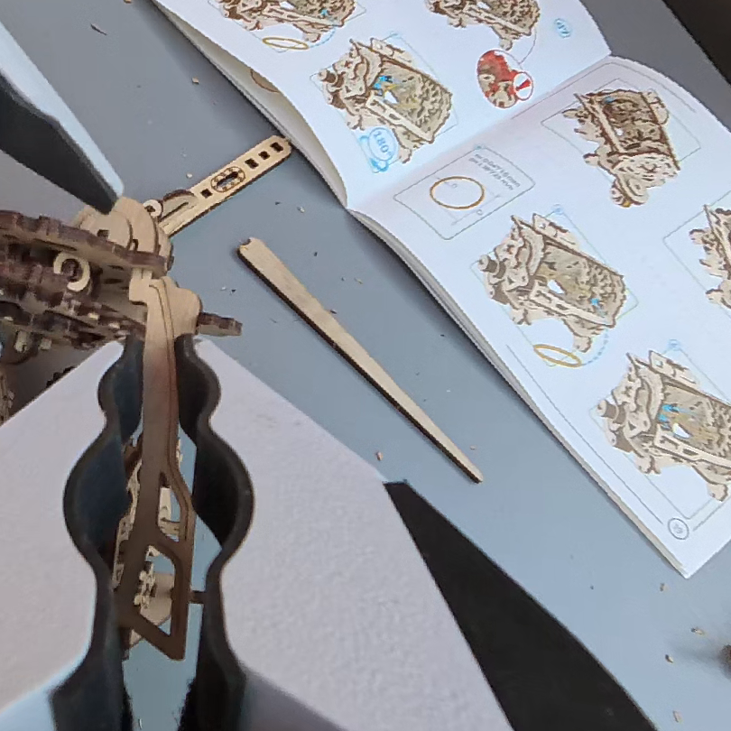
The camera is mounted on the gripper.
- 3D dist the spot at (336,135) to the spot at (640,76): 5.2 inches
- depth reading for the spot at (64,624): 2.7 inches
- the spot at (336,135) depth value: 10.2 inches
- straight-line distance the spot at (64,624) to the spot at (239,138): 8.9 inches
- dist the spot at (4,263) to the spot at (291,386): 4.3 inches
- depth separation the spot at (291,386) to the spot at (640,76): 3.9 inches
